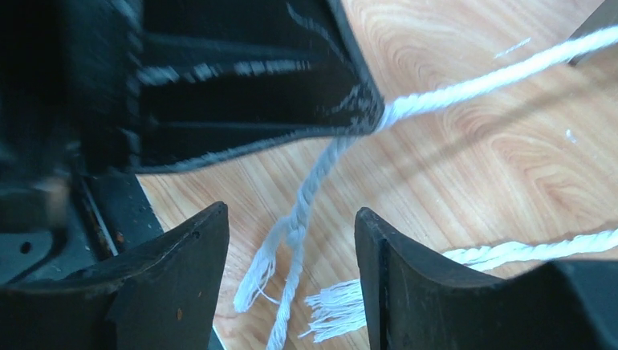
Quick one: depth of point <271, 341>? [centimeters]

16.1 centimeters

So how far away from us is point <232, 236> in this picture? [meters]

0.176 meters

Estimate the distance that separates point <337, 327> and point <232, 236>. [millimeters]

67 millimeters

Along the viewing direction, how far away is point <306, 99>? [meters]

0.093 meters

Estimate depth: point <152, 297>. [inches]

3.0 inches

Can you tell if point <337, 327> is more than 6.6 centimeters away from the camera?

yep

